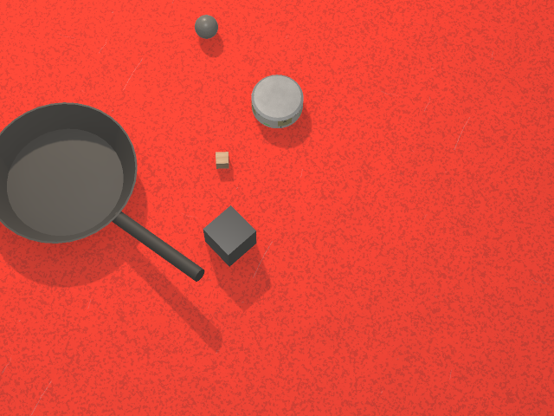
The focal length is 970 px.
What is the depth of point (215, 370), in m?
1.446
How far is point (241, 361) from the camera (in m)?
1.451
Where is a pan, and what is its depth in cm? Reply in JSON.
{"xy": [72, 178], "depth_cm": 155.2}
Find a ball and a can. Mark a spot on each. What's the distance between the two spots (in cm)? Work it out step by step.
Ball: pixel (206, 26), depth ~ 161.9 cm
Can: pixel (277, 101), depth ~ 157.2 cm
Offset in the image plane ~ 17.7 cm
Depth offset = 161.9 - 157.2 = 4.7 cm
Total distance = sqrt(offset in the image plane**2 + depth offset**2) = sqrt(17.7**2 + 4.7**2) = 18.3 cm
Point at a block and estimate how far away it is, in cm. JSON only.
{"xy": [222, 160], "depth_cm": 154.8}
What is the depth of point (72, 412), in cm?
142.0
